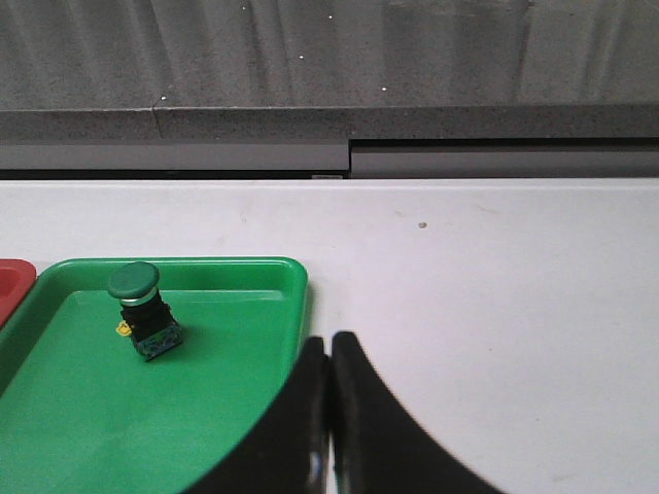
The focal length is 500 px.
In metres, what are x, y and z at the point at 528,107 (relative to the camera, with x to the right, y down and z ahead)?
(0.208, -0.137, 0.540)

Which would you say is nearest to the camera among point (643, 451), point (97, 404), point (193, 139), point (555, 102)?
point (643, 451)

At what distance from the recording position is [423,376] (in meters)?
0.393

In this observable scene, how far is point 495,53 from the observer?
66.9 cm

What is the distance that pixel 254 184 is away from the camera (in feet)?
2.052

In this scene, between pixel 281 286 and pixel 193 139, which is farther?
pixel 193 139

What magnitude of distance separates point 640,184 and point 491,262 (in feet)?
0.757

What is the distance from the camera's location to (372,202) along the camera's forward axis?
58.0cm

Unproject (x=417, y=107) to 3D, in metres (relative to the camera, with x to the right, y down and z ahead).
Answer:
(0.092, -0.140, 0.551)

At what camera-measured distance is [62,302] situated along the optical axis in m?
0.478

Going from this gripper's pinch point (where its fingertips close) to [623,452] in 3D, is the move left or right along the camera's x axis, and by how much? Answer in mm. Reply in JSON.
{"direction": "right", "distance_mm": 192}

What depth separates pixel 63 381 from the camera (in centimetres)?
41.0

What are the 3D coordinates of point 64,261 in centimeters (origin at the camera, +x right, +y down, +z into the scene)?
(-25.6, 2.4, 48.4)

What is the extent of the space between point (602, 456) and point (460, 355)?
0.115 m

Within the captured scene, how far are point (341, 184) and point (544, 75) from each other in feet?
0.890

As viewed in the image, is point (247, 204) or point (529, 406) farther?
point (247, 204)

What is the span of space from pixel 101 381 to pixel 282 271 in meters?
0.172

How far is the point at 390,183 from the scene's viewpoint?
609mm

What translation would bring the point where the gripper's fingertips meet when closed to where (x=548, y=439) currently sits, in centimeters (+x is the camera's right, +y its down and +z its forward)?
(14.6, 10.7, 23.0)

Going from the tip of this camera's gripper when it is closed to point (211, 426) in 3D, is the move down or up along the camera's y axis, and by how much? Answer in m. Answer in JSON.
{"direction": "down", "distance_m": 0.107}

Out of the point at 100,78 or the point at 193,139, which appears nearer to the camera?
the point at 193,139

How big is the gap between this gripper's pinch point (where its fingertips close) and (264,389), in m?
0.294

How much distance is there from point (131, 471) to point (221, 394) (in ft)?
0.256

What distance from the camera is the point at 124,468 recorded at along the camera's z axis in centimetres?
34.8

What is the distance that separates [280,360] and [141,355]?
116mm

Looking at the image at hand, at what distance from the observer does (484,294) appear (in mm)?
458

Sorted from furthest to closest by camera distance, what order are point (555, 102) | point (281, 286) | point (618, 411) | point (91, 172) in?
point (91, 172), point (555, 102), point (281, 286), point (618, 411)
